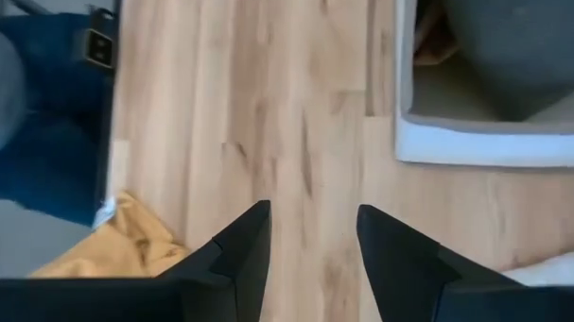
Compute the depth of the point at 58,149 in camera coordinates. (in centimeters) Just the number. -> 78.0
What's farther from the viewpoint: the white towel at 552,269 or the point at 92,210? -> point at 92,210
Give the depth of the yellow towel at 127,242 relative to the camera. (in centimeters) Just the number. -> 37.2
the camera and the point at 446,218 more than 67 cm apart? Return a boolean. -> false
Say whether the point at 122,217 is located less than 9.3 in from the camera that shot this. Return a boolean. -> false
